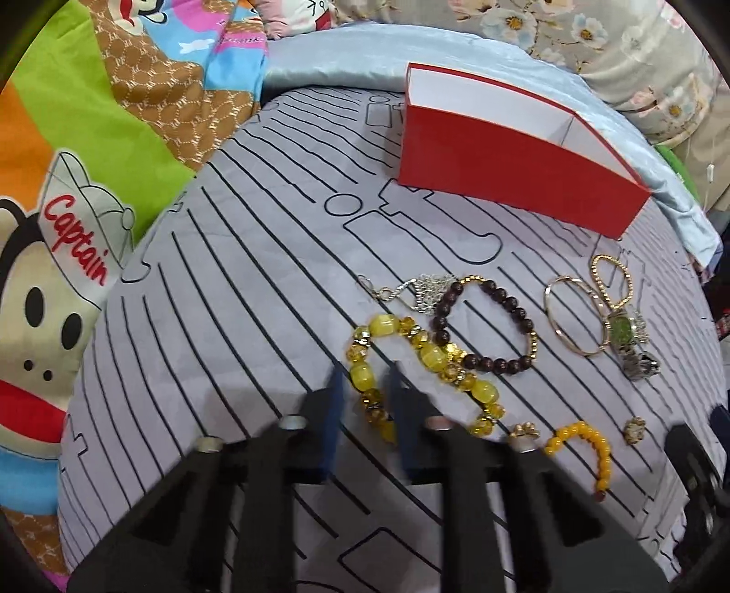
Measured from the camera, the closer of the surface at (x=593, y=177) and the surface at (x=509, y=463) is the surface at (x=509, y=463).
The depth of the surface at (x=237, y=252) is 6 inches.
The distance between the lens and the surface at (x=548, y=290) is 6 inches.
